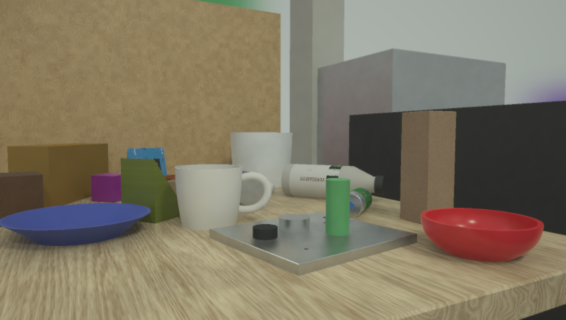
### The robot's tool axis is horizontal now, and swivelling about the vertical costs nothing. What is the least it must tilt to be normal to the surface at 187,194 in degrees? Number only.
5

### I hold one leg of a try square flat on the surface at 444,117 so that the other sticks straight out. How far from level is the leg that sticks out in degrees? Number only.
0

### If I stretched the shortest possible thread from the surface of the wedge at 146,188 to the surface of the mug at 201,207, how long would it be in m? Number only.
0.023

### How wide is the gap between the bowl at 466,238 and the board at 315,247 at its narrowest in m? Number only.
0.011

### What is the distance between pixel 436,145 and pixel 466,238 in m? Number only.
0.173

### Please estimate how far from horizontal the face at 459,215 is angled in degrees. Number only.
81

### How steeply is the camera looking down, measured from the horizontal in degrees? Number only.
4

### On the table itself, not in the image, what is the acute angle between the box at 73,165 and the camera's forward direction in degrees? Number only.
2

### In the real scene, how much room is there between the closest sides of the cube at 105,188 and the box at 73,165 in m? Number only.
0.026

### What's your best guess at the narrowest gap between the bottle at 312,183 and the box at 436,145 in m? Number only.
0.097

